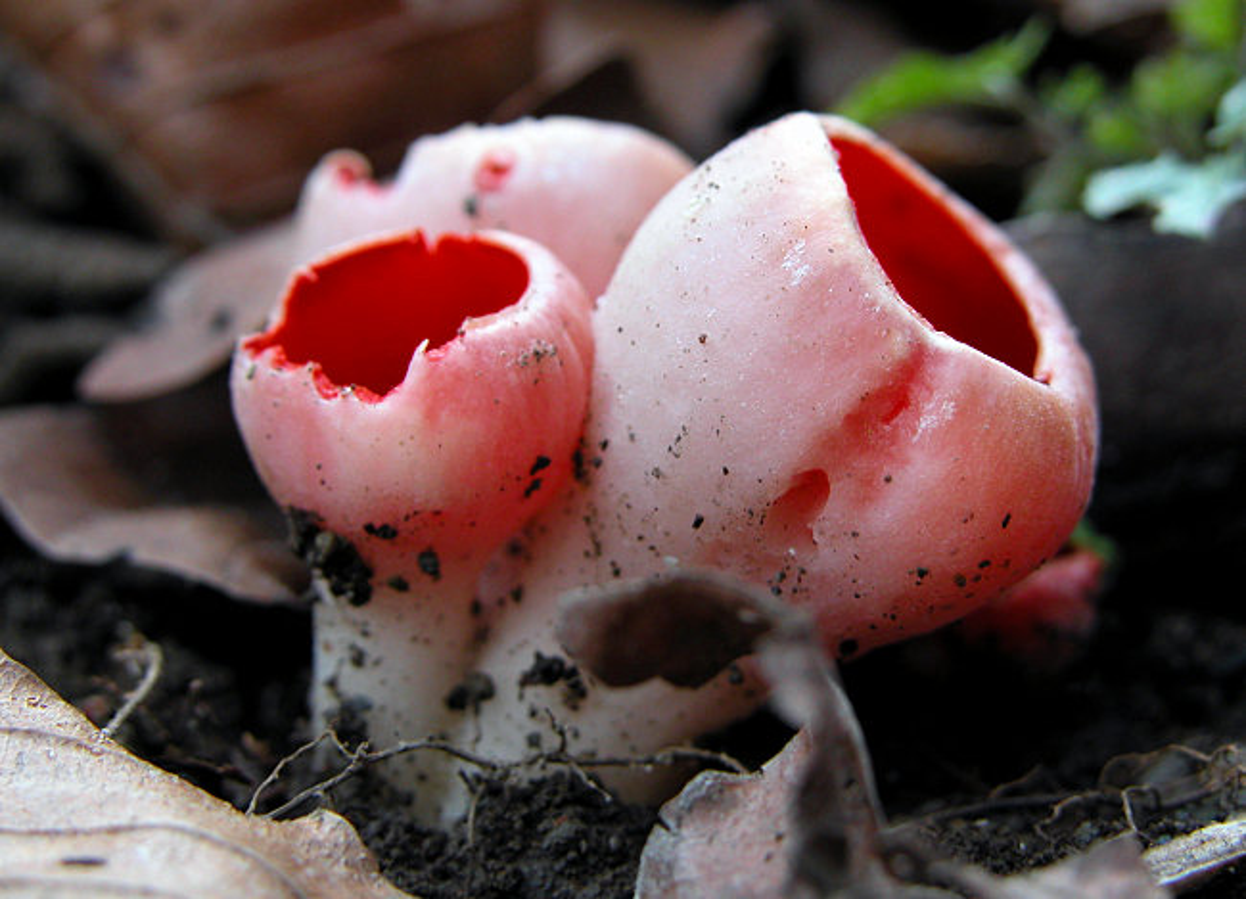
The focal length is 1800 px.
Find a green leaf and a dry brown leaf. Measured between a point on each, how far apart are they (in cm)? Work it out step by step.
Green leaf: pixel (947, 77), depth ≈ 14.4 cm
Dry brown leaf: pixel (196, 319), depth ≈ 14.5 cm
Offset in the image plane ≈ 6.3 cm
Depth offset = 14.5 − 14.4 = 0.1 cm
Distance = √(offset in the image plane² + depth offset²) = √(6.3² + 0.1²) = 6.3 cm
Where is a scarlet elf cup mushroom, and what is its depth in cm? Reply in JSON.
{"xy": [710, 437], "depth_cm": 9.8}
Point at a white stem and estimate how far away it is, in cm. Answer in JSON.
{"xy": [581, 694], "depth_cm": 10.6}
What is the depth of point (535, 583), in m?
0.109
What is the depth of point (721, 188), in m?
0.098
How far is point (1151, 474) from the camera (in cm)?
13.5
